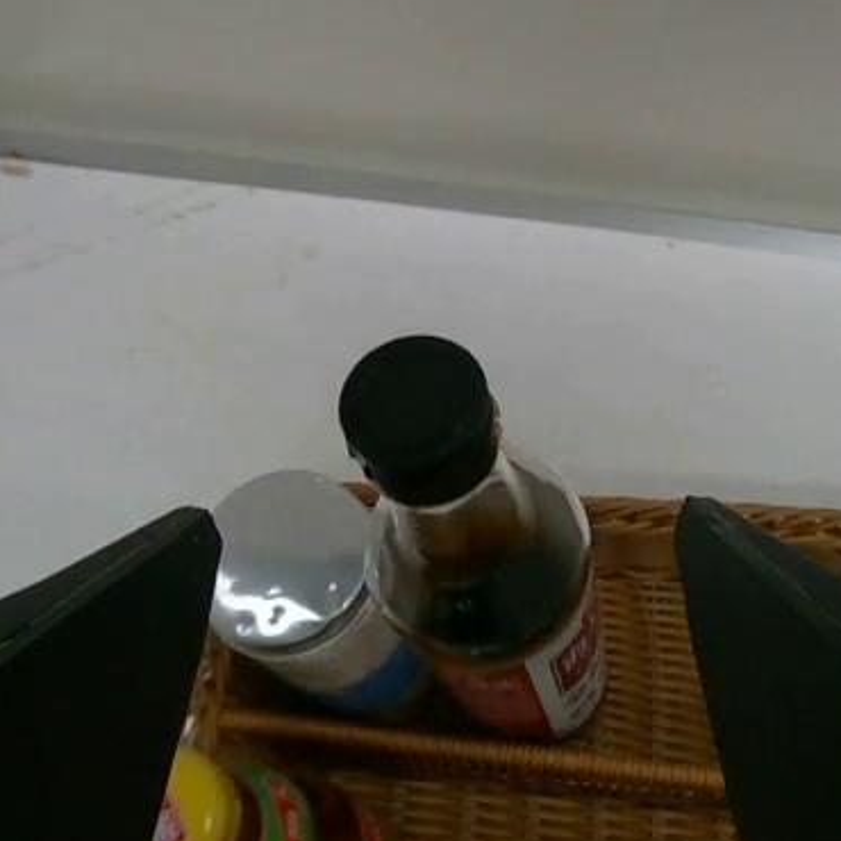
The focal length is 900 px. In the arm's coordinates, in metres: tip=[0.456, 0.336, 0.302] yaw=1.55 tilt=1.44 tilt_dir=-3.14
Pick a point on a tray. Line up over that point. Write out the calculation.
Tray: pixel (598, 837)
Where the gripper would land: (547, 769)
Offset right in the picture ≈ 0.015 m
Offset up in the picture ≈ -0.018 m
Picture right, in the arm's axes = (cos(yaw), sin(yaw)) = (cos(1.55), sin(1.55)) = (0.021, 1.000)
Picture up, in the arm's axes = (-sin(yaw), cos(yaw)) = (-1.000, 0.021)
Move = offset right × picture right + offset up × picture up = 0.015 × (0.021, 1.000) + (-0.018) × (-1.000, 0.021) = (0.018, 0.015) m
Target = tip + move = (0.456, 0.336) + (0.018, 0.015) = (0.474, 0.351) m
Distance to move = √(0.018² + 0.015²) = 0.023 m
Lined up before the move (within 0.02 m)? 0.023 ≥ 0.02, so no
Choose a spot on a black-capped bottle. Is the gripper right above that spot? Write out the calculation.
Black-capped bottle: pixel (478, 560)
Where the gripper would land: (547, 769)
Offset right in the picture ≈ -0.004 m
Offset up in the picture ≈ 0.024 m
Picture right, in the arm's axes = (cos(yaw), sin(yaw)) = (cos(1.55), sin(1.55)) = (0.021, 1.000)
Picture up, in the arm's axes = (-sin(yaw), cos(yaw)) = (-1.000, 0.021)
Move = offset right × picture right + offset up × picture up = -0.004 × (0.021, 1.000) + 0.024 × (-1.000, 0.021) = (-0.024, -0.003) m
Target = tip + move = (0.456, 0.336) + (-0.024, -0.003) = (0.432, 0.333) m
Distance to move = √((-0.024)² + (-0.003)²) = 0.024 m
Lined up (within 0.02 m)? 0.024 ≥ 0.02, so no
